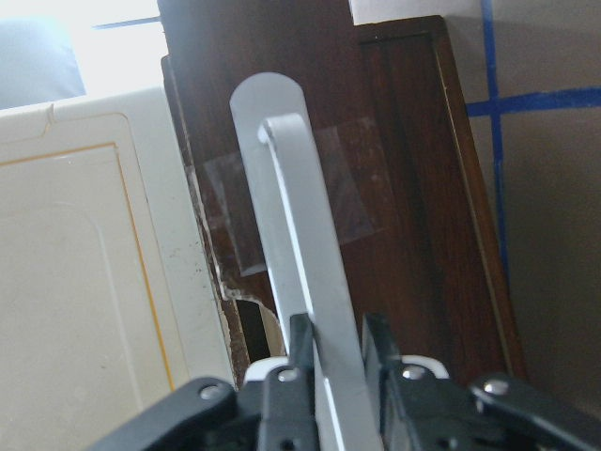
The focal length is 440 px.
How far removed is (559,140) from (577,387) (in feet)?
0.516

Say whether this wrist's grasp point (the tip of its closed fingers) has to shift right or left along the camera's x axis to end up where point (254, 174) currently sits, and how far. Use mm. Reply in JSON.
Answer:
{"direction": "left", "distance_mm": 31}

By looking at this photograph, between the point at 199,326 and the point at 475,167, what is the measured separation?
224 mm

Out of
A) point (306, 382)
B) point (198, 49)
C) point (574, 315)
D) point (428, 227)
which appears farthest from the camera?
point (428, 227)

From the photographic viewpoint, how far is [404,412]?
92mm

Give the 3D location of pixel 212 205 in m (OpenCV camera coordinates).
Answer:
(-0.038, -0.007, 0.173)

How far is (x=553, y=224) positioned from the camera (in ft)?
0.872

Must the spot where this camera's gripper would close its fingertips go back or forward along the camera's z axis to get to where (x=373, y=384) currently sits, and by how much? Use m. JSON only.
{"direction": "back", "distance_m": 0.021}

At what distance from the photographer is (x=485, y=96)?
0.975ft

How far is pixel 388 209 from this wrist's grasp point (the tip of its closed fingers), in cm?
6.0

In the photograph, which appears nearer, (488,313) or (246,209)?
(246,209)

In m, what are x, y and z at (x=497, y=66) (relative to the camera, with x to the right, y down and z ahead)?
(0.120, -0.101, 0.280)

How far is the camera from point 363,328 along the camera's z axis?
0.490 feet

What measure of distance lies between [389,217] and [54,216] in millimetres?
213

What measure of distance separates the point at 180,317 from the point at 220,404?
199mm

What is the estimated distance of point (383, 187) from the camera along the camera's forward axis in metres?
0.189

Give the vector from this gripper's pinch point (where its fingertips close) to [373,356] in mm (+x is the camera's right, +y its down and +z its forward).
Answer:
(8, 1, -27)

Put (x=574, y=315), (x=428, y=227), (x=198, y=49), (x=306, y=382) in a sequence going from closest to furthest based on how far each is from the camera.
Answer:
(x=306, y=382), (x=198, y=49), (x=574, y=315), (x=428, y=227)

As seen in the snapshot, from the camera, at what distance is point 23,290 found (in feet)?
0.891

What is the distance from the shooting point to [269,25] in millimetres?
178

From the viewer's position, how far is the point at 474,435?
0.083 meters

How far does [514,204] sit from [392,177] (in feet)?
0.270

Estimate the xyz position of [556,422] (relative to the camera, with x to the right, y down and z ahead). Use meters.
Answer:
(0.051, 0.041, 0.090)

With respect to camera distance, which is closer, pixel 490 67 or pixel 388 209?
pixel 388 209

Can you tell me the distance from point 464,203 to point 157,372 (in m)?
0.240

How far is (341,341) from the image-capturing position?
146 millimetres

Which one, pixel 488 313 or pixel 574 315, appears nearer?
pixel 574 315
